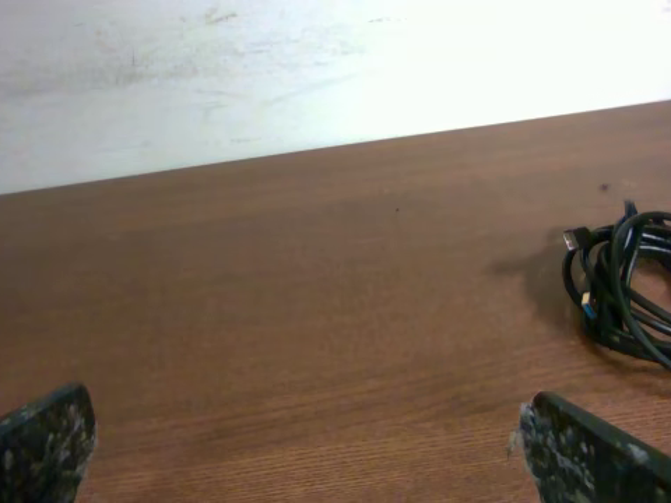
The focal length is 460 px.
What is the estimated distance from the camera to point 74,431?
85 mm

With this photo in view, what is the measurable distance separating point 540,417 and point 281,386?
21.7cm

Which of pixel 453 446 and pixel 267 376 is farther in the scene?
pixel 267 376

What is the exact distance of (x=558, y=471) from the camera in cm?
8.7

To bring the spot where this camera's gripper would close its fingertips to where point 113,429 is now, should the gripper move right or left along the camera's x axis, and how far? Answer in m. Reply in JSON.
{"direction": "left", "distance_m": 0.132}

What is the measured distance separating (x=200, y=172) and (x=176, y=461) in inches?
15.98

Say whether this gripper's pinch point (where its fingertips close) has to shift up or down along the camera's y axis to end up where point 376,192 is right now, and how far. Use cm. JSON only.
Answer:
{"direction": "up", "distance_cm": 9.8}

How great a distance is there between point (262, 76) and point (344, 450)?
17.82 inches

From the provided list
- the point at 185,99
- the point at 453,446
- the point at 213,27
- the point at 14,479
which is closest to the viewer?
the point at 14,479

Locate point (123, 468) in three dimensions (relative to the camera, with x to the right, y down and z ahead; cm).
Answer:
(-12.0, 12.3, 25.1)

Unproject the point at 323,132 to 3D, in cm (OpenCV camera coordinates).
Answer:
(-1.6, -15.8, 59.9)

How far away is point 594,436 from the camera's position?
77 millimetres

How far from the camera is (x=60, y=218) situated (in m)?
0.510

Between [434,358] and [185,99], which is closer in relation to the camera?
[434,358]

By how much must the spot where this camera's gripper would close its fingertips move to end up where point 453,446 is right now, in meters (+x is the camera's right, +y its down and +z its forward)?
(0.068, 0.072, 0.152)

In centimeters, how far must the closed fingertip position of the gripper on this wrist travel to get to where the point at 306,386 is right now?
20.1

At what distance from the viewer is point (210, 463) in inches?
9.81

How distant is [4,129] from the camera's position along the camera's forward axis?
21.52 inches

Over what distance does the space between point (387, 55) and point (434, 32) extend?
0.195ft

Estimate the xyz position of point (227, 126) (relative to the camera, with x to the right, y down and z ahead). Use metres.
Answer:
(-0.140, -0.161, 0.580)

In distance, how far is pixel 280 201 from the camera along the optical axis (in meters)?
0.493

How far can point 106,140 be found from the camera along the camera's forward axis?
1.870ft

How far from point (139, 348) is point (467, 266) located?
0.263 metres

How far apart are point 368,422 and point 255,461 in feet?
0.221

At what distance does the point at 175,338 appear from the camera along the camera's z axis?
33.3 centimetres

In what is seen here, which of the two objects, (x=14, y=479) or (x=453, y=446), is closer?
(x=14, y=479)

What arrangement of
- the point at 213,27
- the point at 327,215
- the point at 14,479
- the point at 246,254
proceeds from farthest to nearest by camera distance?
the point at 213,27 > the point at 327,215 > the point at 246,254 > the point at 14,479
